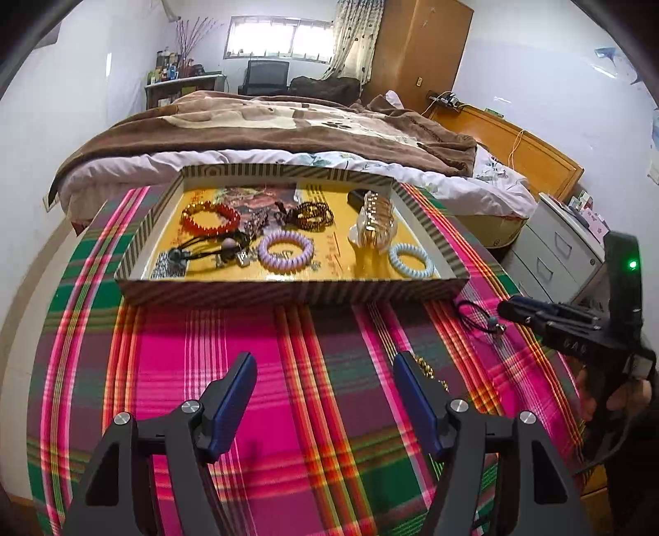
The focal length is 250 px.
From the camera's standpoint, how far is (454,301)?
0.249 metres

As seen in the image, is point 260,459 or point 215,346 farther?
point 215,346

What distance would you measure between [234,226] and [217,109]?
1046 mm

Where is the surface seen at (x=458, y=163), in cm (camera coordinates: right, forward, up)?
(55.9, 87.2, 53.1)

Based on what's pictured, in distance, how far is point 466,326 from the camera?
0.748ft

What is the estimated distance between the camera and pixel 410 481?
0.124 metres

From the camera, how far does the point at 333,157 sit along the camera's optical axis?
0.626 metres

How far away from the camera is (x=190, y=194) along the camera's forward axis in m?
0.301

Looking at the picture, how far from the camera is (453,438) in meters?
0.064

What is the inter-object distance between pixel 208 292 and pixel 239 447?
0.362 feet

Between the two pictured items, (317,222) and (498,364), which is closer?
(498,364)

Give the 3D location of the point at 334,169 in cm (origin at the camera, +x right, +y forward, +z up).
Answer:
(1.2, 34.9, 17.7)

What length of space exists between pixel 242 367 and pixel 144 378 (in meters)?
0.105

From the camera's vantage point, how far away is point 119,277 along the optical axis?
15.2 centimetres

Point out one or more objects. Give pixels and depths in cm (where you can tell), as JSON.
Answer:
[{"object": "bed", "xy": [268, 124], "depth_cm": 79.1}, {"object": "striped box tray", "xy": [288, 291], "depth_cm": 18.8}, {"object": "plaid cloth", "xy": [288, 371], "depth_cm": 16.9}, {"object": "clear stand", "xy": [376, 225]}, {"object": "purple coil", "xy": [285, 250], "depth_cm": 24.7}, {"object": "pale blue coil", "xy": [411, 260], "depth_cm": 27.8}]

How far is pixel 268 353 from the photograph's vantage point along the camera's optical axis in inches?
6.90

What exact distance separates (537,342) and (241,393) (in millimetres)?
331

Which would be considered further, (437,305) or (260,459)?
(437,305)
